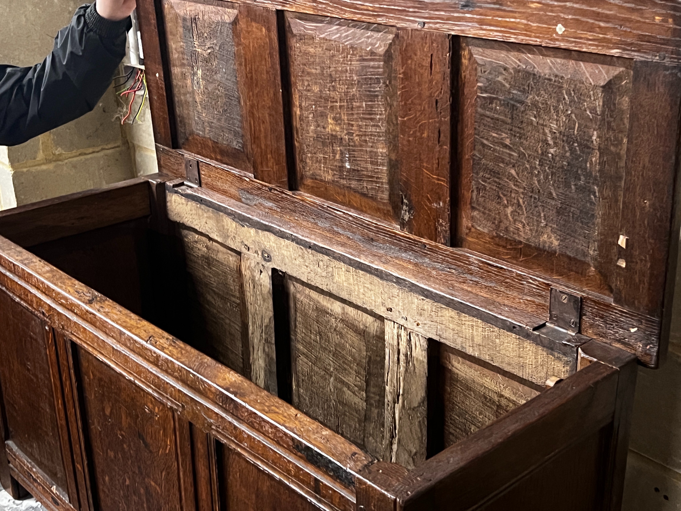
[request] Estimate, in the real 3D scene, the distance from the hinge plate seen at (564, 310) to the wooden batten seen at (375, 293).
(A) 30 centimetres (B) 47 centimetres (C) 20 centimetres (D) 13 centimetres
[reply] (B) 47 centimetres
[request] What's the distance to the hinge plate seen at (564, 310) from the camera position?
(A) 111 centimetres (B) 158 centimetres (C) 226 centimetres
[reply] (C) 226 centimetres
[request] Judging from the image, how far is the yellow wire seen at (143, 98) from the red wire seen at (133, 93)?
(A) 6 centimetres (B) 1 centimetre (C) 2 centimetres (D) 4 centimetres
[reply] (D) 4 centimetres
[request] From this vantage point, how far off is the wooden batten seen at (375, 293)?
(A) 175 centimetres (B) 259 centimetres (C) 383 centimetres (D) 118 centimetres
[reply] (B) 259 centimetres
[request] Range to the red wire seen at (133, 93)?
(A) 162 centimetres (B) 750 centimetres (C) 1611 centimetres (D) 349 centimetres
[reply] (D) 349 centimetres
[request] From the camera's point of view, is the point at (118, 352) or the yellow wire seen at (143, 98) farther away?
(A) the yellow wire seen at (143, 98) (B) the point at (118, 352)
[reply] (A) the yellow wire seen at (143, 98)
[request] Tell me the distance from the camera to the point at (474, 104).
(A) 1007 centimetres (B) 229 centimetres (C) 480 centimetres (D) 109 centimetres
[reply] (B) 229 centimetres
